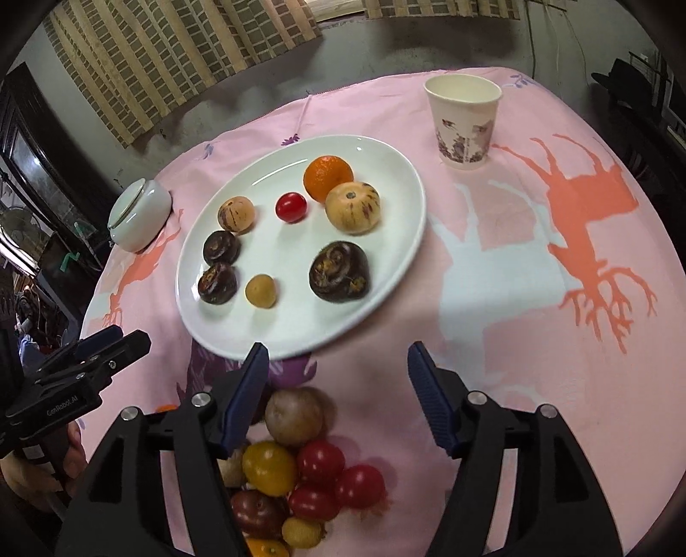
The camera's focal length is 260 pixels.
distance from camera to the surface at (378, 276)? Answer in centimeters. 19.5 cm
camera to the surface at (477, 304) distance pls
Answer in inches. 6.6 in
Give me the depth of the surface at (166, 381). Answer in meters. 0.224 m
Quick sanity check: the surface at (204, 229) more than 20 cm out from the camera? Yep
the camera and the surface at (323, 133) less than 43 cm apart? Yep
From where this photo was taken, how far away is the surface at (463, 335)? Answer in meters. 0.162 m
